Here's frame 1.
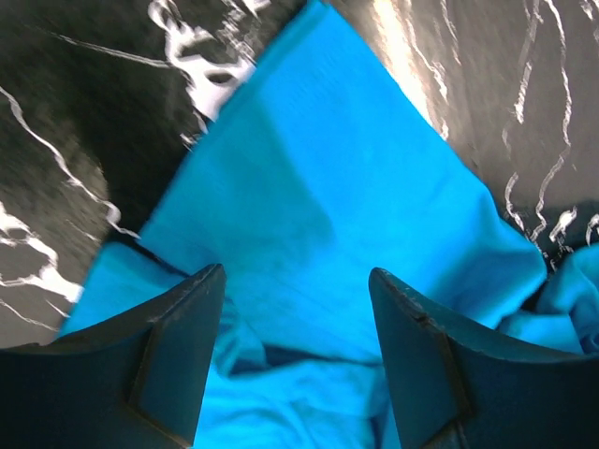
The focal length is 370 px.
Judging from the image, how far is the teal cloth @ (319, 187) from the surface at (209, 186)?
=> ~48 millimetres
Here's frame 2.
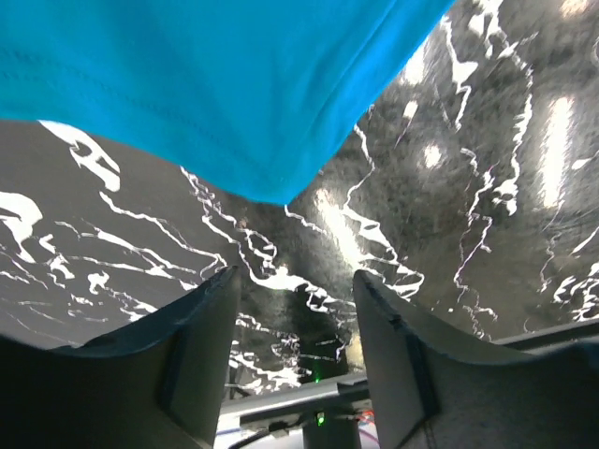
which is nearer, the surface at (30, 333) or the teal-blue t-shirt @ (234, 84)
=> the teal-blue t-shirt @ (234, 84)
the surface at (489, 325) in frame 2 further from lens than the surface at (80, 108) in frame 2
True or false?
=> true
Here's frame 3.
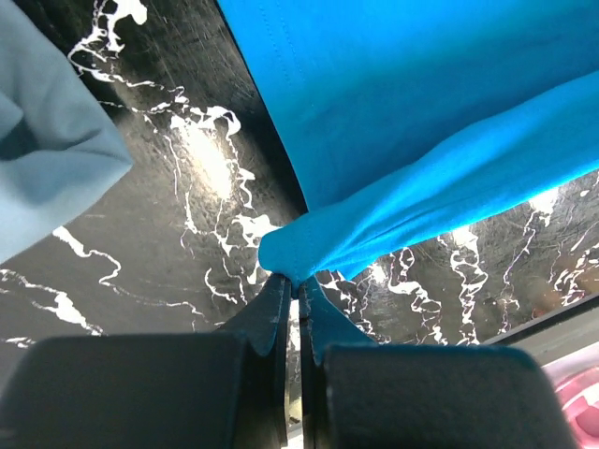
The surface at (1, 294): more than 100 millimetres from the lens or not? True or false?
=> true
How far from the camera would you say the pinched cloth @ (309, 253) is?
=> ~141 millimetres
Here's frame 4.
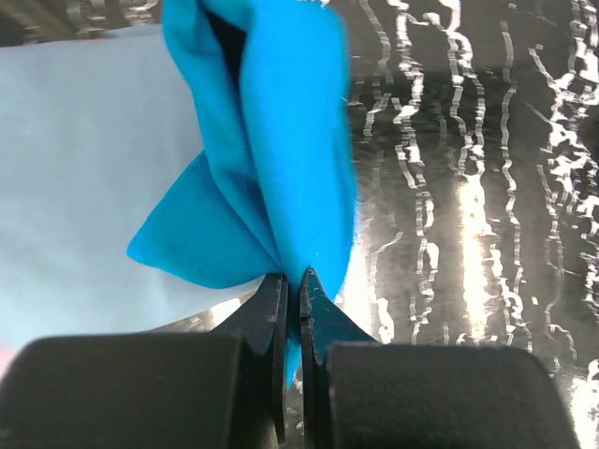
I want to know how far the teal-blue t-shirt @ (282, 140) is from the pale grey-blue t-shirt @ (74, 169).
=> ~186 millimetres
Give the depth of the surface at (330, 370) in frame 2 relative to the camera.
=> ~335 millimetres
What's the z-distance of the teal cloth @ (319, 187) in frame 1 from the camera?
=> ~162 millimetres
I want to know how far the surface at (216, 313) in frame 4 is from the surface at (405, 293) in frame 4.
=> ~185 millimetres
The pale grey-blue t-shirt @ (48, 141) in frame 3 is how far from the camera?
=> ~130 millimetres
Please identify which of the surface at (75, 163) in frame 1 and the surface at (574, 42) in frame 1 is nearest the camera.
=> the surface at (75, 163) in frame 1
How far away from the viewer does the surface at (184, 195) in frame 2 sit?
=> ~159 millimetres
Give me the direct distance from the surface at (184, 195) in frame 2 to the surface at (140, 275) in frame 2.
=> ~69 millimetres
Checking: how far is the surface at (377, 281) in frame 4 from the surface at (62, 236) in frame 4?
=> ~268 millimetres
